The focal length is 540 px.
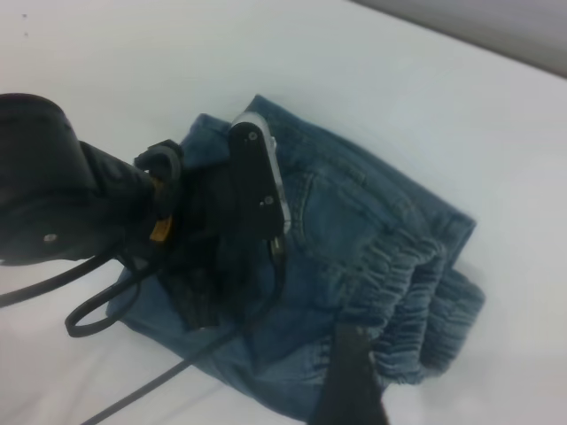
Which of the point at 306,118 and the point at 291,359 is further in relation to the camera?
the point at 306,118

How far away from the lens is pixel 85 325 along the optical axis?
0.511 metres

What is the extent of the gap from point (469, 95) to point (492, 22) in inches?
3.14

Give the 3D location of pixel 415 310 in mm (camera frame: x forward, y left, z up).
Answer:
(393, -100, -68)

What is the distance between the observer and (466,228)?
1.480 feet

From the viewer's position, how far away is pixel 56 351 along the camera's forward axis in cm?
51.3

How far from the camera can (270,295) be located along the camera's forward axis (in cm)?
44.1

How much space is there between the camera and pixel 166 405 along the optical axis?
473 mm

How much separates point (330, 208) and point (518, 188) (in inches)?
6.42

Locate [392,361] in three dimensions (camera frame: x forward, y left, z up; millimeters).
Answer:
(393, -83, -105)

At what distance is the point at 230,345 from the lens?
446 mm

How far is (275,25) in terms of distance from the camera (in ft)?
1.864

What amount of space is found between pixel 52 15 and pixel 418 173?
462 millimetres

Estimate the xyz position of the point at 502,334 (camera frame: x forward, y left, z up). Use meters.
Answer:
(0.434, -0.179, -0.093)

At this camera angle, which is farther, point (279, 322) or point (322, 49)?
point (322, 49)

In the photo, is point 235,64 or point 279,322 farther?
point 235,64

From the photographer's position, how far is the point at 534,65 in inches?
20.29

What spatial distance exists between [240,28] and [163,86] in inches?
4.03

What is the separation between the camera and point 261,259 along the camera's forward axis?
45.7cm

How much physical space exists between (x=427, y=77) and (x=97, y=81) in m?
0.350

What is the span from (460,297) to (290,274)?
0.440ft
